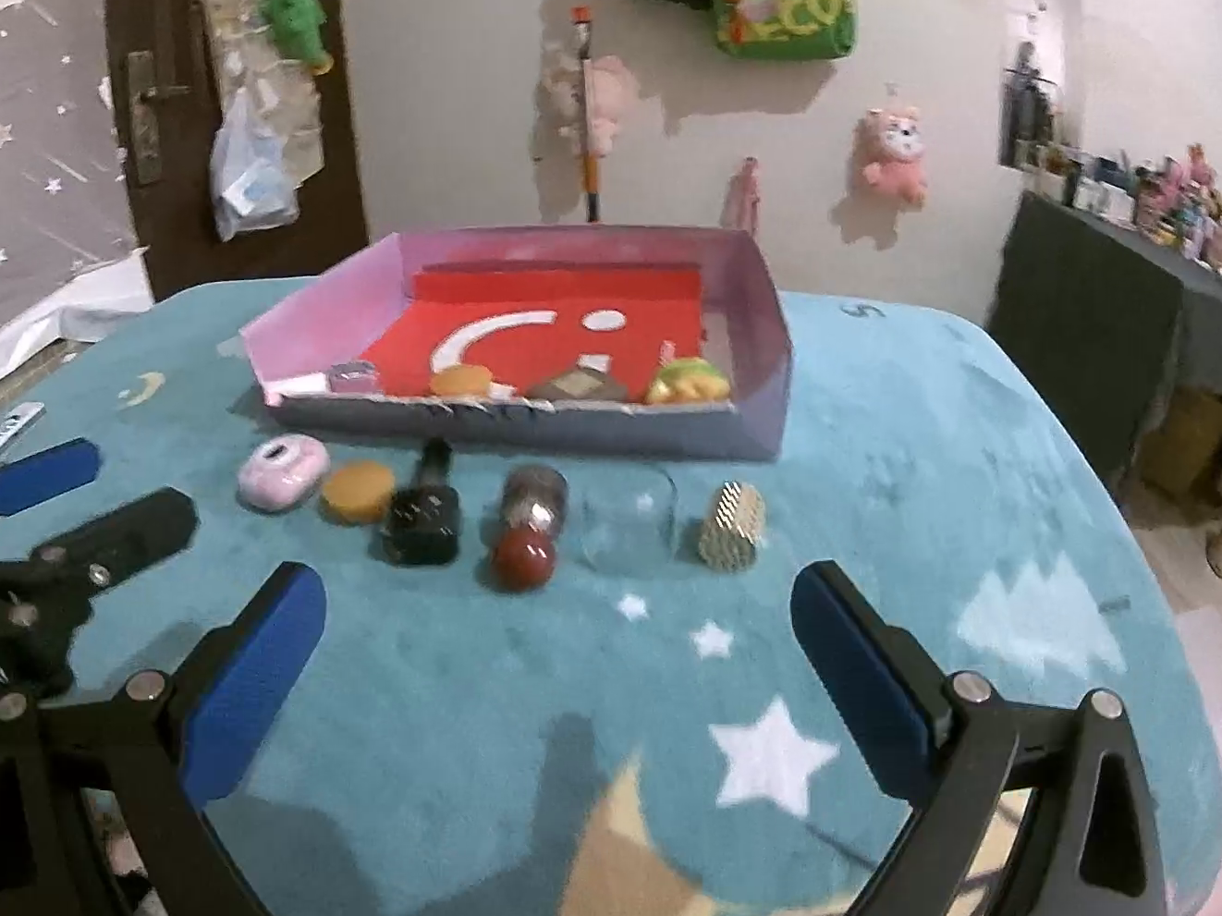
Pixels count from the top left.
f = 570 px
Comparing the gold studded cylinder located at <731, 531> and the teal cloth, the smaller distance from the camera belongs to the teal cloth.
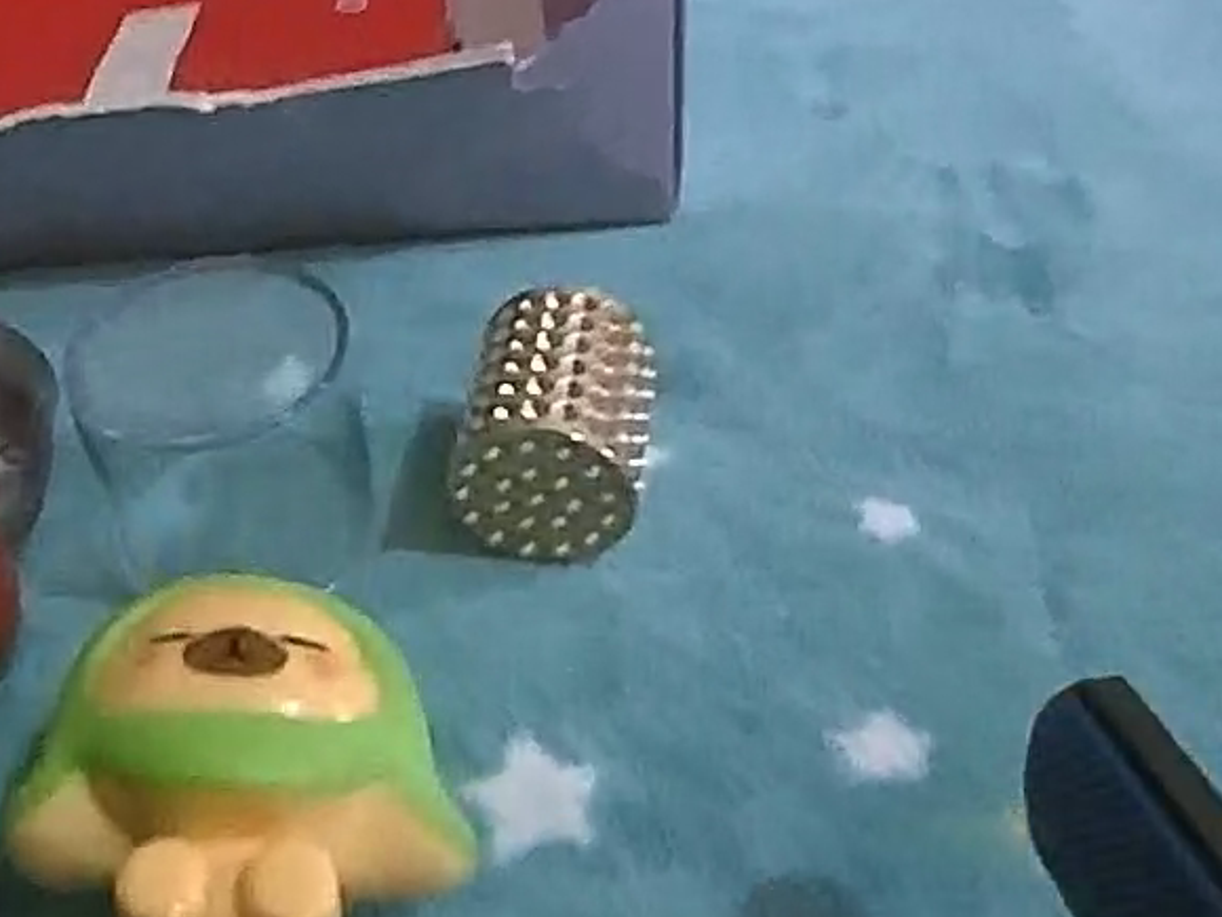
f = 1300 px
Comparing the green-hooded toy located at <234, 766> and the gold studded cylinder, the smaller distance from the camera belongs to the green-hooded toy.
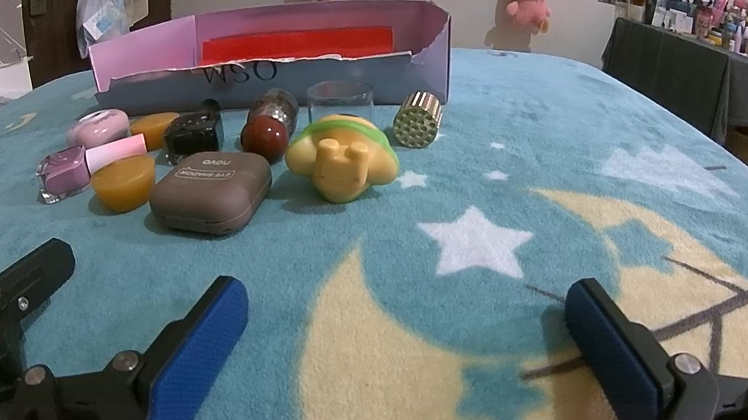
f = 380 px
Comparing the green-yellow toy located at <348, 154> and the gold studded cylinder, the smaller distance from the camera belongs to the green-yellow toy.
